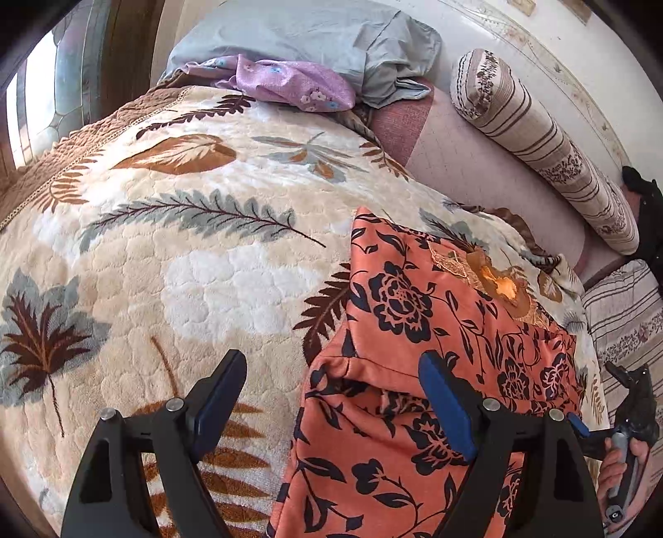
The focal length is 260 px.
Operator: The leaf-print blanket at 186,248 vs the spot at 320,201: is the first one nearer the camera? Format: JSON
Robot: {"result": true}
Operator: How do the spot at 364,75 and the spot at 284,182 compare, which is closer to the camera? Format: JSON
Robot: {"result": "spot at 284,182"}
